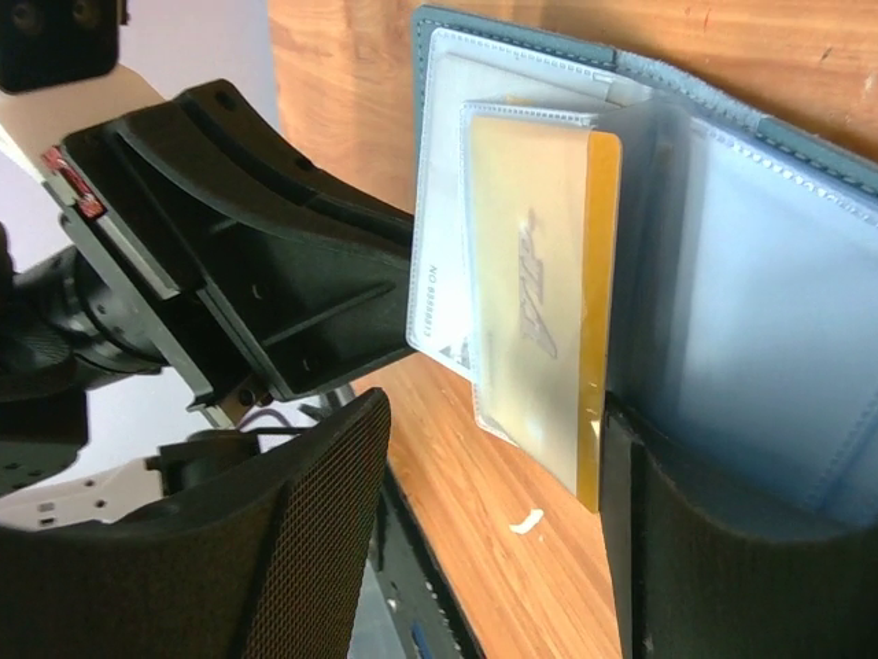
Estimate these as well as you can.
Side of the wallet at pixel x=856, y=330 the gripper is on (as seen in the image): left
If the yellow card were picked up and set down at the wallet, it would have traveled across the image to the right.
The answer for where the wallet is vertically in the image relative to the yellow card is down.
